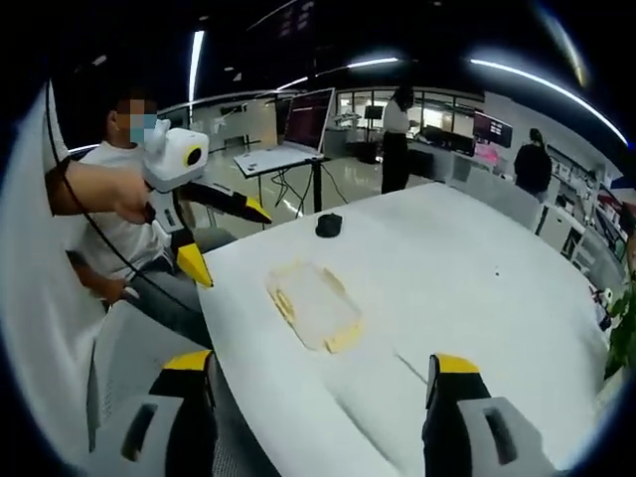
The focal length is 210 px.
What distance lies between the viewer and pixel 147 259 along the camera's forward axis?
24.35 inches

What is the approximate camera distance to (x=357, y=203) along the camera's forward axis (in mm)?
690

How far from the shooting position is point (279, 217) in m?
2.115

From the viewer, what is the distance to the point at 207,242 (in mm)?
871

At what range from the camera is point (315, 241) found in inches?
19.57

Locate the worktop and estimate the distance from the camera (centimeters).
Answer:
[457,287], 36.4 centimeters

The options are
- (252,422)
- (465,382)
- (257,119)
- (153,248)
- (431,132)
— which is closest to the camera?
(465,382)

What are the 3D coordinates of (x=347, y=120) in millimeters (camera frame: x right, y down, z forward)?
(719, -3277, 4470)

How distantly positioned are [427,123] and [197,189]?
5.590 m

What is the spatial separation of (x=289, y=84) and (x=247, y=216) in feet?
19.558

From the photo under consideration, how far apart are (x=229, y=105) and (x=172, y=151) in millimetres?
5663

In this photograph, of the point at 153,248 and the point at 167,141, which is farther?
the point at 153,248

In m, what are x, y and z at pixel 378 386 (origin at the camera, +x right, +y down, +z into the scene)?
(0.078, 0.176, 0.226)

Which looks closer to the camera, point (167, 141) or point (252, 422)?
point (167, 141)

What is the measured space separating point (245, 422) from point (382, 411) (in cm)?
16.9

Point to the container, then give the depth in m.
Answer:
(312, 305), 0.341 m

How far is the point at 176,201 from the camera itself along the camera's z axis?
0.208 meters

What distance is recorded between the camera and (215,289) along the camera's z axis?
1.198 ft

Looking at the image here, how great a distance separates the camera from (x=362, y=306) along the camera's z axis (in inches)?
13.34
